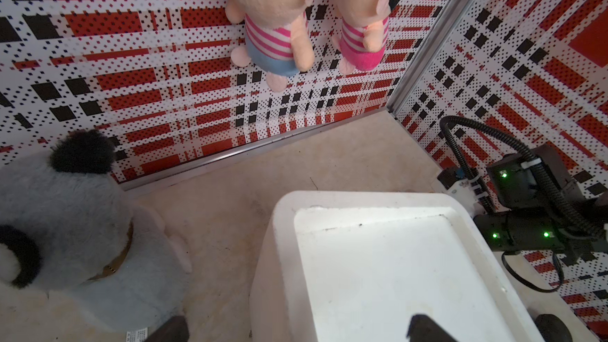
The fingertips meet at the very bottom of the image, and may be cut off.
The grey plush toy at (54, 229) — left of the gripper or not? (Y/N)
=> Y.
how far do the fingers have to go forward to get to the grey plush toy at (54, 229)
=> 90 millimeters more.
